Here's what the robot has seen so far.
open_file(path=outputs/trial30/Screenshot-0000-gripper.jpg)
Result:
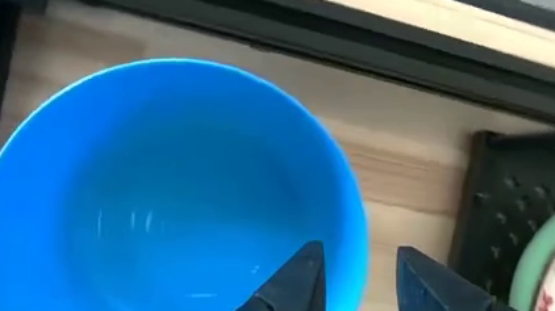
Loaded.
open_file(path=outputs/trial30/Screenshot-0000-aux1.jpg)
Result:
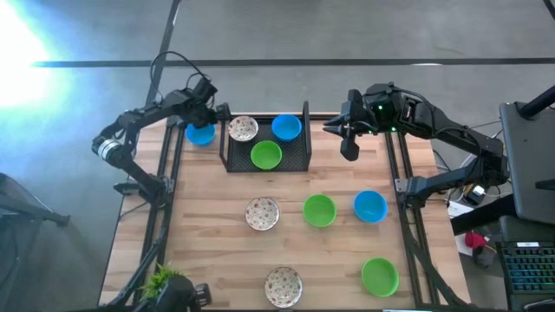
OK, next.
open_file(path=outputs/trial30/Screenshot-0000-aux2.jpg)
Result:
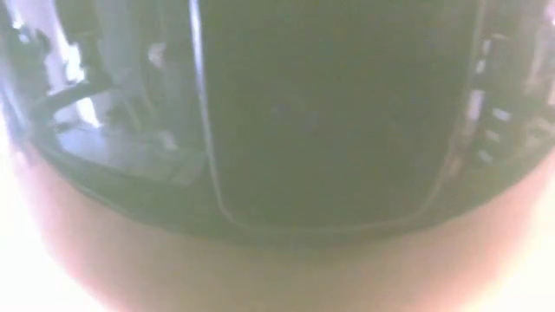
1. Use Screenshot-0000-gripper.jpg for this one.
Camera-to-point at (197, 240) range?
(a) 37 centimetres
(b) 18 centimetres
(b) 18 centimetres
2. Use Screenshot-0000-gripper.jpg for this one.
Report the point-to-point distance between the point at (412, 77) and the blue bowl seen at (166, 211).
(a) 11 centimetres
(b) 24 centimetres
(a) 11 centimetres
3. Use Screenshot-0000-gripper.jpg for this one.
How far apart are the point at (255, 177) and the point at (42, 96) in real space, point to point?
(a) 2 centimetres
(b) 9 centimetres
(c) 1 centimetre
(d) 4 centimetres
(b) 9 centimetres
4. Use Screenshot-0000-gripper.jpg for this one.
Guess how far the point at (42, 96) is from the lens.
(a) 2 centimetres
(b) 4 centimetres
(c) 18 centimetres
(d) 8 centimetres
(c) 18 centimetres
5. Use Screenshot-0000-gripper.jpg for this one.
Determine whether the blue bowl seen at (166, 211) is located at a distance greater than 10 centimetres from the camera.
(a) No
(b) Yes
(b) Yes
